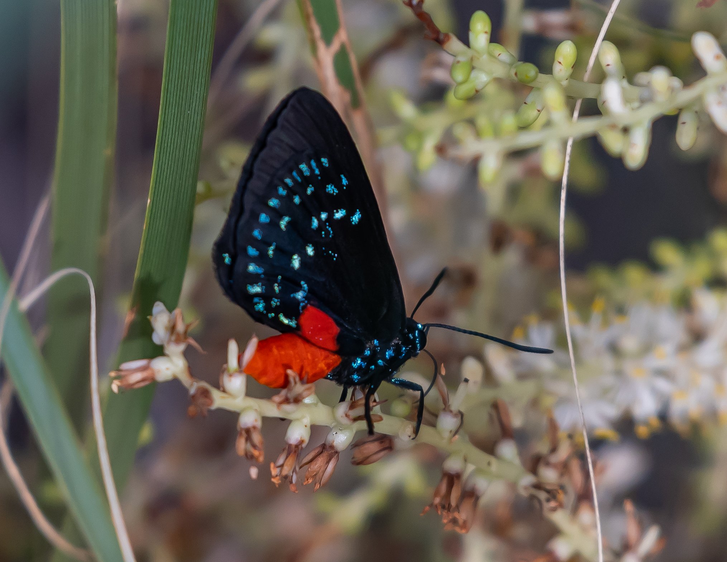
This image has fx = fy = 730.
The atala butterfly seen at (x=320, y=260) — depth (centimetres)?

about 6.2 cm

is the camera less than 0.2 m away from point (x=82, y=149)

yes

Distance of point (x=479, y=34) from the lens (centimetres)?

about 5.3 cm

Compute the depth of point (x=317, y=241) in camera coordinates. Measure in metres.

about 0.062 m

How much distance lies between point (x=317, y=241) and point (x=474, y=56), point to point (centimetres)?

about 2.0 cm

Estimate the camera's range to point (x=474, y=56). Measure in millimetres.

about 54 mm

